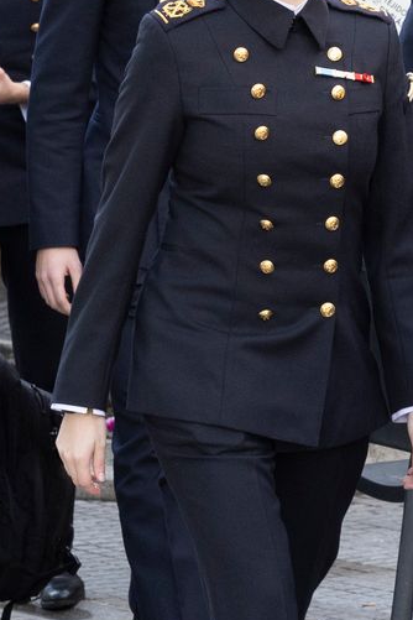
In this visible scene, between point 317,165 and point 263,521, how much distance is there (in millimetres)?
639

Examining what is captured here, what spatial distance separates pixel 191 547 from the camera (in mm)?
12314

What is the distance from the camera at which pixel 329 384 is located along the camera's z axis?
9076 mm

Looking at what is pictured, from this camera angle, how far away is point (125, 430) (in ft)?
41.8

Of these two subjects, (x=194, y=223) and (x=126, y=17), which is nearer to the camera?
(x=194, y=223)

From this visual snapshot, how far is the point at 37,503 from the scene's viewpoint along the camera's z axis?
13.1 m

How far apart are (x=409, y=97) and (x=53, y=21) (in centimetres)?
311

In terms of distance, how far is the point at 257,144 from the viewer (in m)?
9.00

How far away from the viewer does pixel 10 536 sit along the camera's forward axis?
1298 centimetres

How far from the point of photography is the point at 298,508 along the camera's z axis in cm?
917

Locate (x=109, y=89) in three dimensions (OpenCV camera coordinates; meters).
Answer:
(-0.23, -0.52, 12.66)

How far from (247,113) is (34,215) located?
384cm

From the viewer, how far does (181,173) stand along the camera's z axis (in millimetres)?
9138

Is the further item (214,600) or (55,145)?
(55,145)

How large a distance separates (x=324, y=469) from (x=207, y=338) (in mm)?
344

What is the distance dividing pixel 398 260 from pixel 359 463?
36 centimetres

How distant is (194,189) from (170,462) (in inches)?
18.3

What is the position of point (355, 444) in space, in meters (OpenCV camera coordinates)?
(0.26, 0.23, 9.24)

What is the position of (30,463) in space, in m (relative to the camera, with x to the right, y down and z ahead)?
(-0.43, 0.38, 13.12)

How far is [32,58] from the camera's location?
550 inches

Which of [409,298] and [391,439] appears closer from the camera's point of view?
[409,298]
